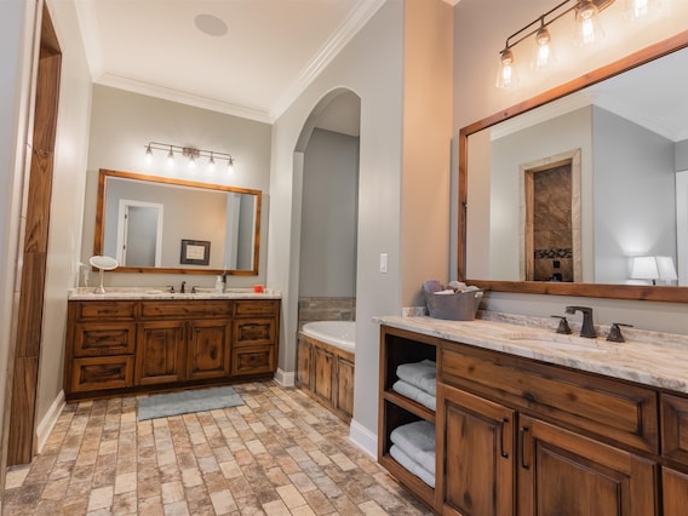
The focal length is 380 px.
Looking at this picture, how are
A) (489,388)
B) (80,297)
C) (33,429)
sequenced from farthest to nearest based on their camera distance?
1. (80,297)
2. (33,429)
3. (489,388)

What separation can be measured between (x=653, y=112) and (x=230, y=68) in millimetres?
3182

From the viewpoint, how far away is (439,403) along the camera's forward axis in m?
1.65

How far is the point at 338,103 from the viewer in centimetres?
346

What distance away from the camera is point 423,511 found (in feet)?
5.69

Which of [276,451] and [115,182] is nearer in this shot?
[276,451]

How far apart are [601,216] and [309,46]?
8.25 feet

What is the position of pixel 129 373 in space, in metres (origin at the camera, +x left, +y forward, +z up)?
(1.81, 3.20, -0.97)

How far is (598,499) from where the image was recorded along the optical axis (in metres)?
1.06

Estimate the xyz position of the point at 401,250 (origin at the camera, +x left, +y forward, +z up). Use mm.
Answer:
(-335, 2184, 46)

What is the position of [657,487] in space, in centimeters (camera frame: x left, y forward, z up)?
(-79, 94, -58)

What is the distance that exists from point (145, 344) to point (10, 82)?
2291mm

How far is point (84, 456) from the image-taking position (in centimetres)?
219

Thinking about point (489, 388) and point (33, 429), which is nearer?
point (489, 388)

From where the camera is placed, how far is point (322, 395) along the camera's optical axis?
309 cm

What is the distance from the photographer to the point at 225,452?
226 centimetres

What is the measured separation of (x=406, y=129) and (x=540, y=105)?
2.31 ft

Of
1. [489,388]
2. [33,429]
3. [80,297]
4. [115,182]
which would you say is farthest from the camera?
[115,182]

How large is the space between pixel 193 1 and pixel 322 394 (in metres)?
3.04

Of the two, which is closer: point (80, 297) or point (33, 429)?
point (33, 429)

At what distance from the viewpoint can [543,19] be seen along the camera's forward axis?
6.00 feet

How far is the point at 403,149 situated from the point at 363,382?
1471 mm

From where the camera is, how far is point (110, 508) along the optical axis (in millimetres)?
1723
